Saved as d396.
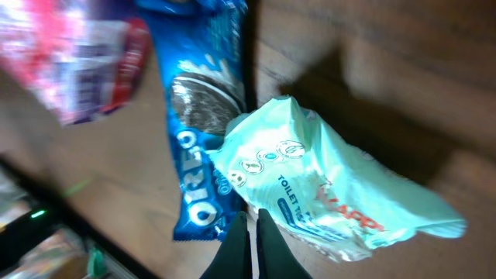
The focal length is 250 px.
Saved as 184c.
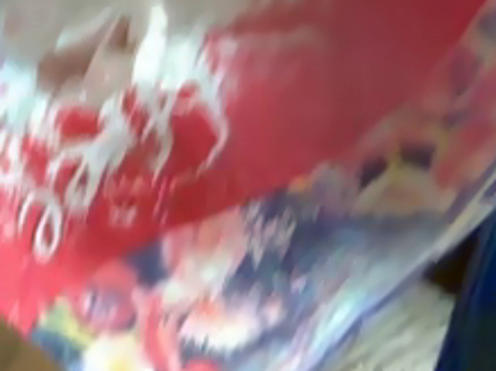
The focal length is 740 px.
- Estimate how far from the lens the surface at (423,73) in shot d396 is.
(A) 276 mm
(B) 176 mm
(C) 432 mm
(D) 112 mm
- D
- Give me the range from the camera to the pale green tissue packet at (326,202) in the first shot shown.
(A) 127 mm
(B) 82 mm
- A
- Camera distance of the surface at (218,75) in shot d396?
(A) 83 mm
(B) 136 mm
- B
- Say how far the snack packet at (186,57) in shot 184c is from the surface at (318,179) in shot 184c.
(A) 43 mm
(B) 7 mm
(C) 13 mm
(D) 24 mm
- D
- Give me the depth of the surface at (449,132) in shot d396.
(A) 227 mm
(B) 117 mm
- B
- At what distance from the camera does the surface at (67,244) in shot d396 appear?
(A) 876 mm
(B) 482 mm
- B
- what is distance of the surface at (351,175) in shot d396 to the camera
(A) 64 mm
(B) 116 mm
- B
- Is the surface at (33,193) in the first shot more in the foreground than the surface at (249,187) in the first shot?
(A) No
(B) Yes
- A
